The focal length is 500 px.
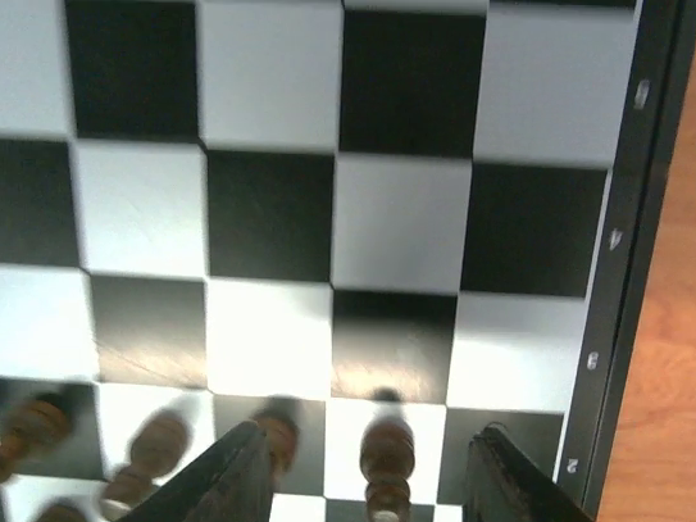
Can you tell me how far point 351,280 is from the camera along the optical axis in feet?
0.410

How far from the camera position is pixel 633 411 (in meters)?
0.145

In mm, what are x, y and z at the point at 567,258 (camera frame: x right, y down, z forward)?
(53, -1, 120)

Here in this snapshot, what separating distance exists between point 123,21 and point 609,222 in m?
0.121

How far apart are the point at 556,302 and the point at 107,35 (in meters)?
0.123

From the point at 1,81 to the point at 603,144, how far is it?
14.0 centimetres

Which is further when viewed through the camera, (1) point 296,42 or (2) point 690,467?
(2) point 690,467

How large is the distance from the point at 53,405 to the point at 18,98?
80 millimetres

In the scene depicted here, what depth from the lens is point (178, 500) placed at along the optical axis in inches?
2.52

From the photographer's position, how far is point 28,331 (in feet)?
0.444

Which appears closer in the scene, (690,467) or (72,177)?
(72,177)

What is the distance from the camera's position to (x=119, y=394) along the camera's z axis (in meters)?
0.138

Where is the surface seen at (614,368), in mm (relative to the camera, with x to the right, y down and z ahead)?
(69, 28, 126)

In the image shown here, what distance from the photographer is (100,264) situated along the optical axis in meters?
0.129

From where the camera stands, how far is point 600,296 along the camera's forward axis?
0.122 meters

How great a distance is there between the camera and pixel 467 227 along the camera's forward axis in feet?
0.393

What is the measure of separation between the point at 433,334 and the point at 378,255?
0.081 feet

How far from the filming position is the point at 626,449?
149mm

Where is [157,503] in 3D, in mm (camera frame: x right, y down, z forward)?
(-24, 31, 63)

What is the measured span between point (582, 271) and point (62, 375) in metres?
0.139

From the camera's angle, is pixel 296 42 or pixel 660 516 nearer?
pixel 296 42
